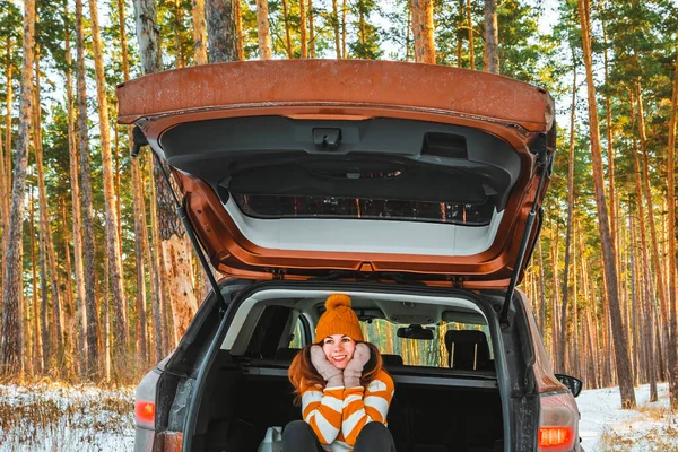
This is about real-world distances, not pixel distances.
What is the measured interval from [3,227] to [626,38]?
1921cm

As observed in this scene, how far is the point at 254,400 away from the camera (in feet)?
13.8

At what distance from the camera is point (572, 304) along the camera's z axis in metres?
45.4

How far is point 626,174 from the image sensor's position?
90.4 feet

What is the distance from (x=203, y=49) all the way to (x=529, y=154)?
359 inches

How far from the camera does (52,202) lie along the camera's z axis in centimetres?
3378

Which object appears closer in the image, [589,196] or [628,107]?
[628,107]

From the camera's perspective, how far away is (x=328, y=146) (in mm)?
2766

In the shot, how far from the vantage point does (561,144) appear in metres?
30.3

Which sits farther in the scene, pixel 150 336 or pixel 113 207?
pixel 150 336

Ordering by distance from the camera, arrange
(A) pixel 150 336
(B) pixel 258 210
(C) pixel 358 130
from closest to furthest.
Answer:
1. (C) pixel 358 130
2. (B) pixel 258 210
3. (A) pixel 150 336

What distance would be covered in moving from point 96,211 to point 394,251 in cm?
3334

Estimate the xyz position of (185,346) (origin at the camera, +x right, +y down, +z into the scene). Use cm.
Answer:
(-69, 54, 333)

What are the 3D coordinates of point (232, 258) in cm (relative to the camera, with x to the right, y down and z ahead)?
(-55, 17, 383)

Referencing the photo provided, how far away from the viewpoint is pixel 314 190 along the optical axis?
3.43 meters

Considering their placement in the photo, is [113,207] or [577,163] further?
[577,163]

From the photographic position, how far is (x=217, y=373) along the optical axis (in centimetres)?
354

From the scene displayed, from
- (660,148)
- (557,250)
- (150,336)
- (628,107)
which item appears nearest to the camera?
(660,148)

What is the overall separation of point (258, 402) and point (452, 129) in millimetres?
2266

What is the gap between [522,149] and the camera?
9.07 ft

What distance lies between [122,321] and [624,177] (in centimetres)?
1886

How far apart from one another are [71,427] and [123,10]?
1859cm

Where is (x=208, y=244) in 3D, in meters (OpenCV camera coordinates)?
(-0.67, 0.10, 3.80)
